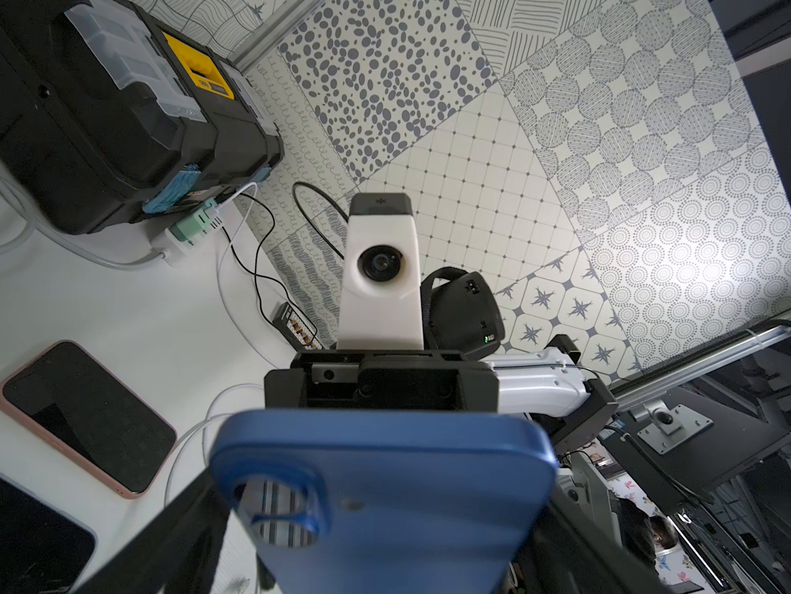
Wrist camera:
gripper-frame offset to the toolbox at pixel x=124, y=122: left: 0.243 m, then up: 0.078 m, then forward: 0.300 m
the pink-cased phone distance from fingertips: 0.341 m
